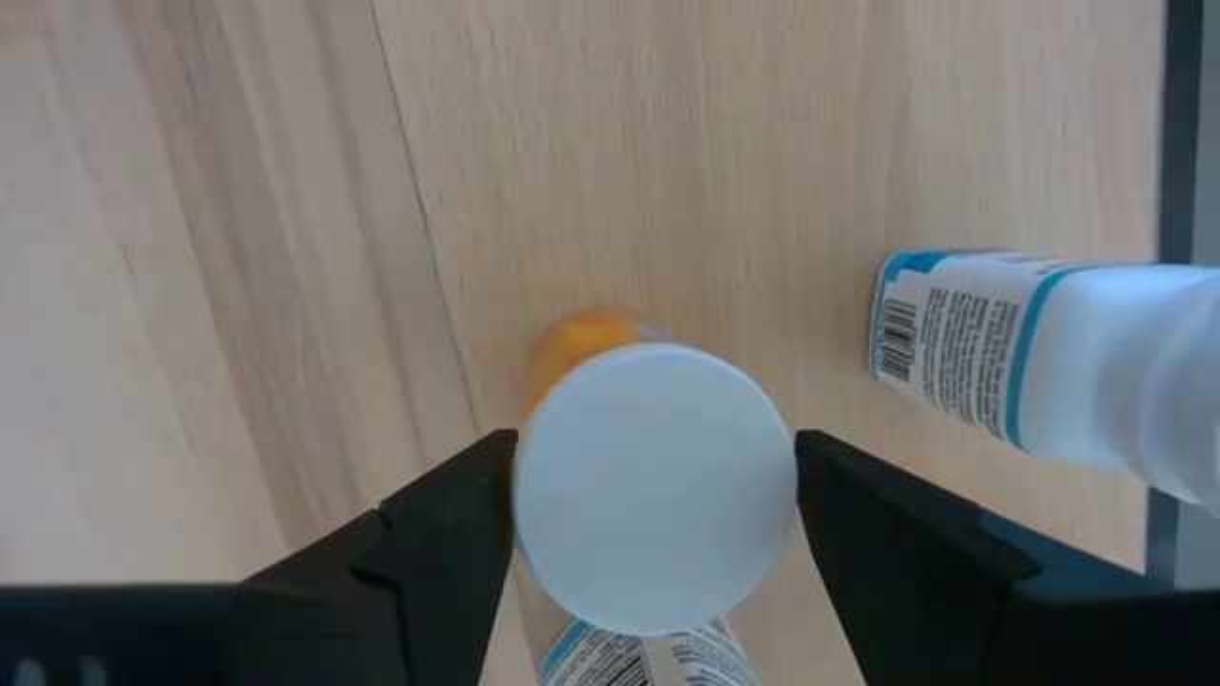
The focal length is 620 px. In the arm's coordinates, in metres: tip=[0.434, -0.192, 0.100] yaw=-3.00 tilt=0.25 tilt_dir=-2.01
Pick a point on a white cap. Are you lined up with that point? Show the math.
White cap: at (654, 467)
Where the gripper would land: (666, 454)
Offset right in the picture ≈ -0.005 m
Offset up in the picture ≈ 0.005 m (as if seen from straight overhead; perspective puts the point's pixel below the landing spot)
Picture right, in the arm's axes = (cos(yaw), sin(yaw)) = (cos(-3.00), sin(-3.00)) = (-0.990, -0.141)
Picture up, in the arm's axes = (-sin(yaw), cos(yaw)) = (0.141, -0.990)
Move = offset right × picture right + offset up × picture up = -0.005 × (-0.990, -0.141) + 0.005 × (0.141, -0.990) = (0.006, -0.004) m
New position = tip + move = (0.434, -0.192) + (0.006, -0.004) = (0.440, -0.196) m
Distance to move = √(0.006² + (-0.004)²) = 0.007 m
Lined up (within 0.02 m)? 0.007 < 0.02, so yes
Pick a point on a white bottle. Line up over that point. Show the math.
White bottle: at (1057, 349)
Where the gripper would land: (666, 454)
Offset right in the picture ≈ 0.066 m
Offset up in the picture ≈ 0.019 m
Picture right, in the arm's axes = (cos(yaw), sin(yaw)) = (cos(-3.00), sin(-3.00)) = (-0.990, -0.141)
Picture up, in the arm's axes = (-sin(yaw), cos(yaw)) = (0.141, -0.990)
Move = offset right × picture right + offset up × picture up = 0.066 × (-0.990, -0.141) + 0.019 × (0.141, -0.990) = (-0.063, -0.028) m
New position = tip + move = (0.434, -0.192) + (-0.063, -0.028) = (0.371, -0.220) m
Distance to move = √((-0.063)² + (-0.028)²) = 0.069 m
Lined up before moving (within 0.02 m)? 0.069 ≥ 0.02, so no
